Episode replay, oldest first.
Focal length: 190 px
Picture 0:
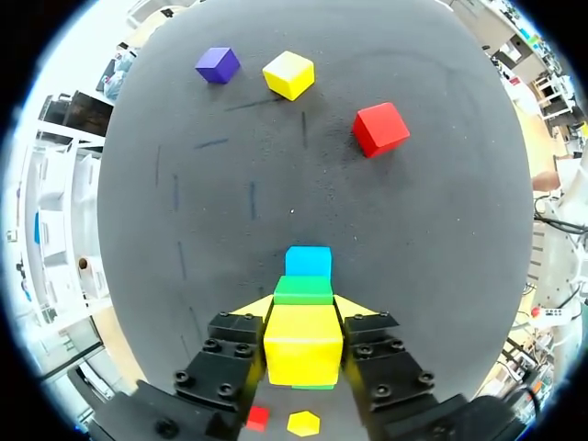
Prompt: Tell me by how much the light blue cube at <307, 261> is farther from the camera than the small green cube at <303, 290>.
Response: 2.2 centimetres

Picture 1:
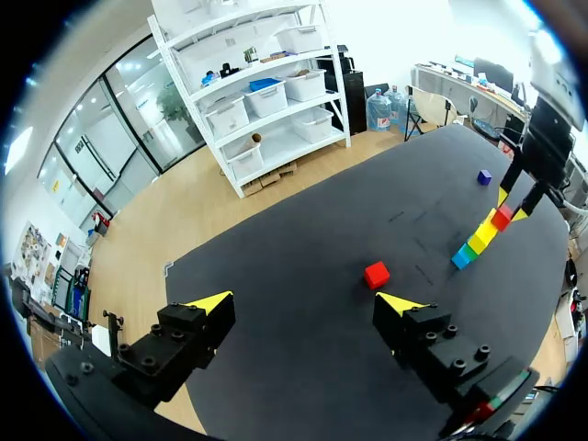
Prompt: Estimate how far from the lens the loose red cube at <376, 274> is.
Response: 27.5 centimetres

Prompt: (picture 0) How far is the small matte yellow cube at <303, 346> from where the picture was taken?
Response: 7.0 centimetres

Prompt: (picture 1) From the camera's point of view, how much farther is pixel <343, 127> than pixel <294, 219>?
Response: 120.8 centimetres

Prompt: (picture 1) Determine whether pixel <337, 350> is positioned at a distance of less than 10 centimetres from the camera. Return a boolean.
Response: false

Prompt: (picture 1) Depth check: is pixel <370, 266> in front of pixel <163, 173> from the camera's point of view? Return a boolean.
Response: true

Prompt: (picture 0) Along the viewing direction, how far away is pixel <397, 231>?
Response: 14.5 centimetres

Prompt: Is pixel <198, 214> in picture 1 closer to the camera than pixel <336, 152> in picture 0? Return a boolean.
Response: false

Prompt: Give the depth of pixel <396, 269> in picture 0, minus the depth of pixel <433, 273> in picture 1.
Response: -12.8 centimetres

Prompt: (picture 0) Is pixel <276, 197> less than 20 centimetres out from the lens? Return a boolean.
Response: true

